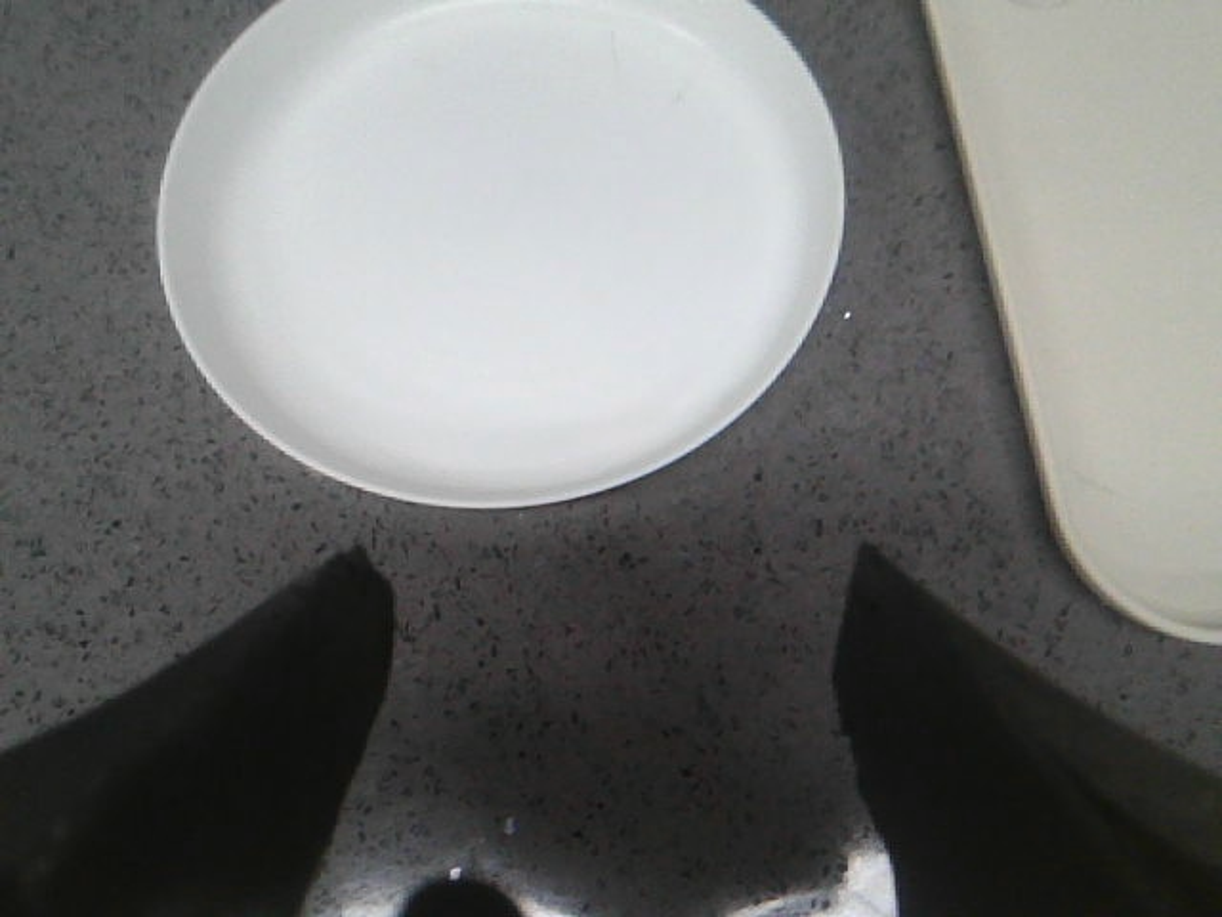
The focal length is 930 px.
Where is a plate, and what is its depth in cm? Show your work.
Pixel: (501, 232)
Edge pixels: (159, 254), (837, 254)
Size in pixels = 837 - 159 = 678 px
Real size ≈ 17.8 cm
Depth = focal length * real size / size in pixels = 930 * 17.8 / 678 = 24.4 cm
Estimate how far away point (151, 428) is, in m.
0.254
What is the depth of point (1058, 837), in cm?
7.2
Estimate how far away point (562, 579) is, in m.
0.233
